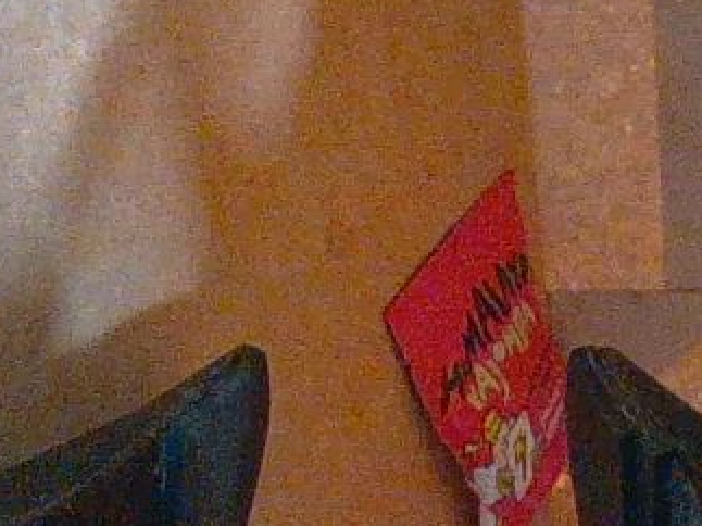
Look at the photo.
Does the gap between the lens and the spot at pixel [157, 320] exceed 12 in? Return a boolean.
False
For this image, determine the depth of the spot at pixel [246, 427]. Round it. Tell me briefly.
Close to 5 in.
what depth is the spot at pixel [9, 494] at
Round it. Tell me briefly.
3 in, roughly.
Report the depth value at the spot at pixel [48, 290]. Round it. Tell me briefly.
6 in from the camera.
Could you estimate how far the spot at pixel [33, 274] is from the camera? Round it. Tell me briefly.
Roughly 6 in from the viewpoint.
